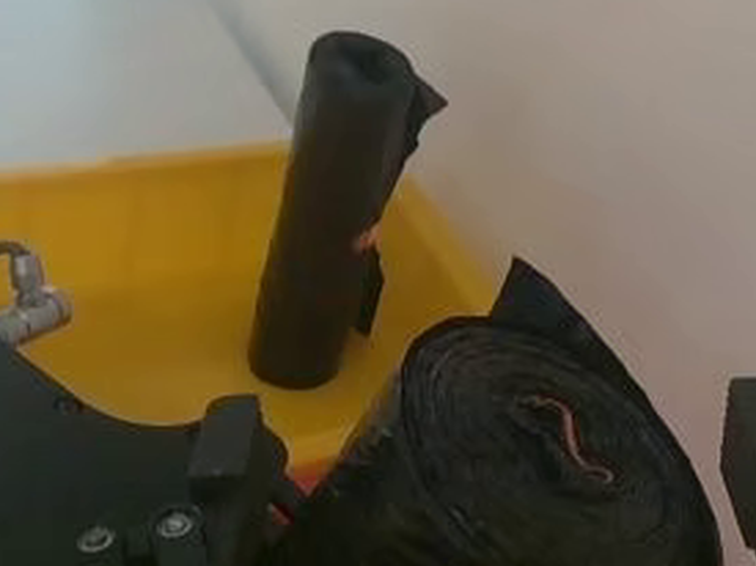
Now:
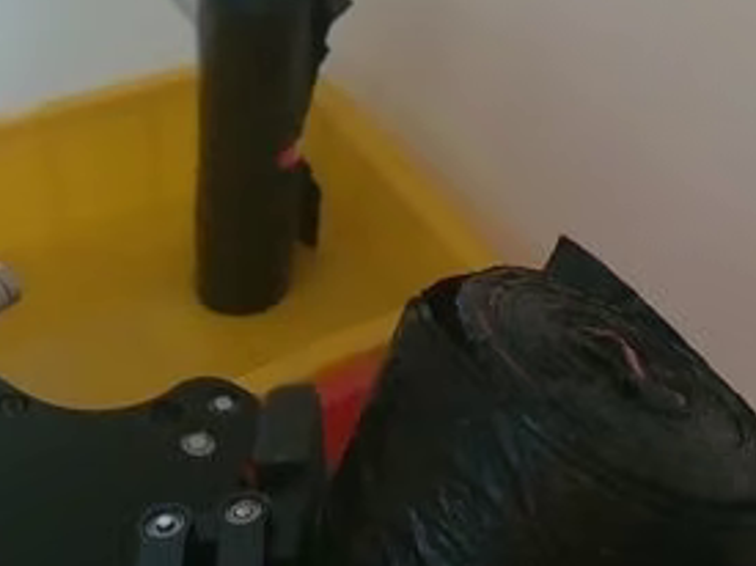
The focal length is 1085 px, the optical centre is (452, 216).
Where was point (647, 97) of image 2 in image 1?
[717, 234]
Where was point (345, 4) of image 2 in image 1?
[440, 104]
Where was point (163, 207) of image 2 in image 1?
[227, 273]
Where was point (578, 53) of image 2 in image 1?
[655, 183]
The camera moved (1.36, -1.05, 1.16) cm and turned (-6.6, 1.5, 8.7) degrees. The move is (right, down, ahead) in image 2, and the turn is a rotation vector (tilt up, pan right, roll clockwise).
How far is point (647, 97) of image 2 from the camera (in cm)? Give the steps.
Match in image 1: (717, 234)
Lens distortion: small
With the camera's turn undone = (717, 234) rotated by (6.6, -1.5, -8.7) degrees = (679, 71)
Shift in x = 679 − 647 = 32 px
Pixels from centre = 679 − 452 = 227 px
Depth = (focal length × move right − pixels from centre × move ahead) / shift = (1085 × 1.36 − 227 × 1.16) / 32 = (1475.6 − 263.32) / 32 = 1212.28 / 32 = 37.9 cm
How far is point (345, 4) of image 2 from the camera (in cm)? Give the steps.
Match in image 1: (440, 104)
Lens distortion: small
With the camera's turn undone = (440, 104) rotated by (6.6, -1.5, -8.7) degrees = (384, -19)
Shift in x = 384 − 345 = 39 px
Pixels from centre = 384 − 452 = -68 px
Depth = (focal length × move right − pixels from centre × move ahead) / shift = (1085 × 1.36 − (-68) × 1.16) / 39 = (1475.6 − (-78.88)) / 39 = 1554.48 / 39 = 39.9 cm
